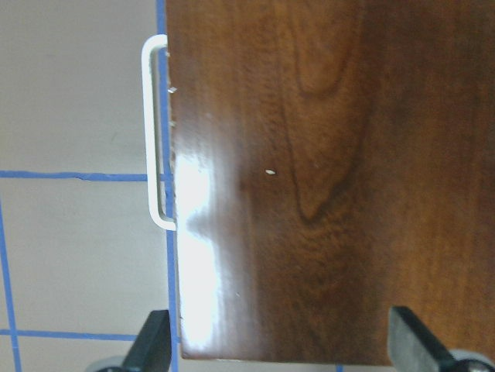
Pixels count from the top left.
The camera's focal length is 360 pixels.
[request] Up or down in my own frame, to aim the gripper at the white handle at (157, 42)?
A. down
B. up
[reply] B.
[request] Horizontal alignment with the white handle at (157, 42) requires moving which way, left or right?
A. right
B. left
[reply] B.
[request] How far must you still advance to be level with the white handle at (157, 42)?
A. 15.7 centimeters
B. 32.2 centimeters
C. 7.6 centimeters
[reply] A.
